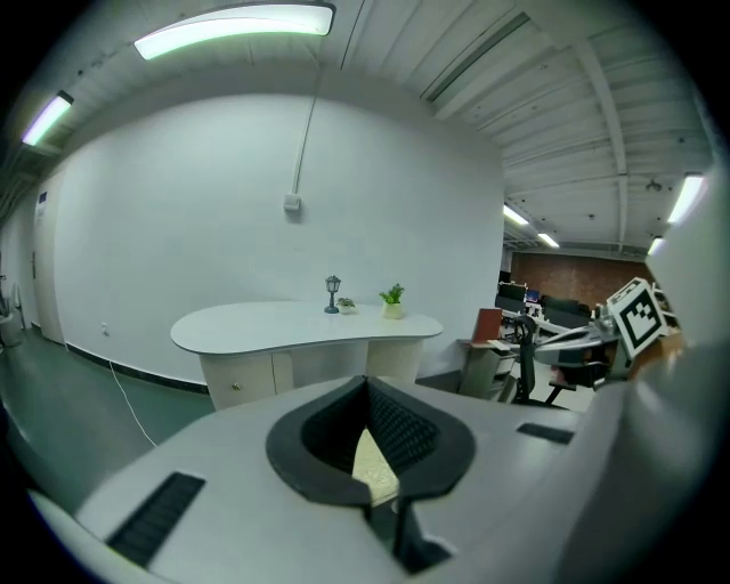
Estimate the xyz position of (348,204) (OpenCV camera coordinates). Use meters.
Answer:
(-0.100, -0.510, 0.934)

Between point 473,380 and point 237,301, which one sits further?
point 473,380

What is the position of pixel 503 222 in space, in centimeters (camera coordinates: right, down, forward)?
(145.2, -73.3, 146.0)

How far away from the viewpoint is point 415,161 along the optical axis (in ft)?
3.310

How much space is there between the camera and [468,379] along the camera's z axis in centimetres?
153.4

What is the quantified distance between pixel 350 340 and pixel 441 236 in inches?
41.64

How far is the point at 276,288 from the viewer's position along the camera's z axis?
0.899 metres

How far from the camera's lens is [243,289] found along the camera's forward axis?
836 millimetres

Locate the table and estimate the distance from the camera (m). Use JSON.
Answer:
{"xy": [264, 324], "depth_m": 0.600}

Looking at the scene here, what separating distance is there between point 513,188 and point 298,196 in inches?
131.61

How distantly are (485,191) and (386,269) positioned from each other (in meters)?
1.288

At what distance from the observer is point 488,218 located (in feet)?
4.464

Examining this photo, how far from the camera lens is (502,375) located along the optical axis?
4.154 feet

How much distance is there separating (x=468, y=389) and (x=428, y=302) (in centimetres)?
112.5

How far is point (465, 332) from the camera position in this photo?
1.537 m

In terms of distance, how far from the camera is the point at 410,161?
995 mm

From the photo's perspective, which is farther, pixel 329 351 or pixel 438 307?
pixel 438 307

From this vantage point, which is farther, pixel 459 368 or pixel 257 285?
pixel 459 368
